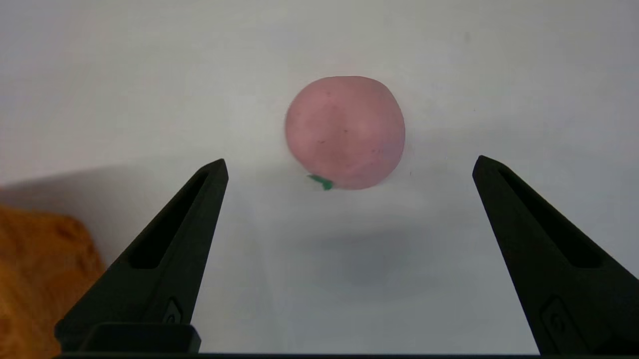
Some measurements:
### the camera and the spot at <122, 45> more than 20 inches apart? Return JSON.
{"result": false}

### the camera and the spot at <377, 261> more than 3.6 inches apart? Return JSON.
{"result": true}

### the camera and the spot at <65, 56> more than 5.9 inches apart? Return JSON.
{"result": true}

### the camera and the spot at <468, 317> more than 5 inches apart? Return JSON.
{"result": true}

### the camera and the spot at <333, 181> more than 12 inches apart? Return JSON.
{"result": false}

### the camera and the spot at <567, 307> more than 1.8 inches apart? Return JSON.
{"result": true}

